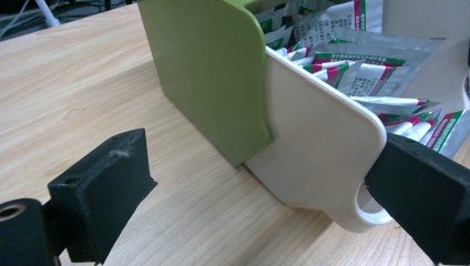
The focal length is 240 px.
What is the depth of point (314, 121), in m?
0.089
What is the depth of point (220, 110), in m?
0.162
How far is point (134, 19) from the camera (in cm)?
35.4
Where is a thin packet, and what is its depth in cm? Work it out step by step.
Position in the image: (356, 14)
Edge pixels: (294, 32), (381, 13)
Size in pixels = √((381 − 294)² + (32 − 13)²) = 89 px
True size ≈ 6.2 cm
Distance = focal length × true size ÷ size in pixels = 240 × 6.2 ÷ 89 = 16.7 cm
